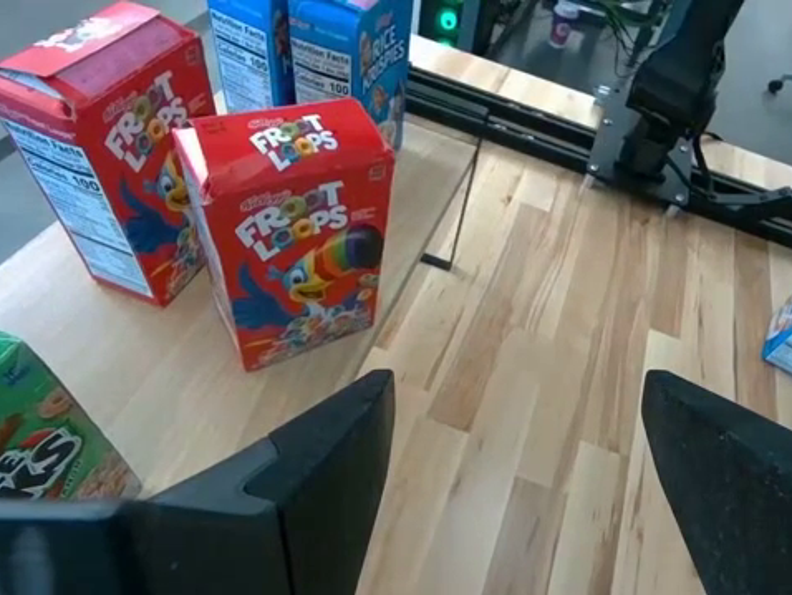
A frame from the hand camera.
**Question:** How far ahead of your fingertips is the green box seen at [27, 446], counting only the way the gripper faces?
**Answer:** 3.5 cm

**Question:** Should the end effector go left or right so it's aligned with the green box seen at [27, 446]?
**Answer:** left

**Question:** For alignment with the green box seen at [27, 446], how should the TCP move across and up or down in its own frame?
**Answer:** left by 14.2 cm and down by 3.8 cm

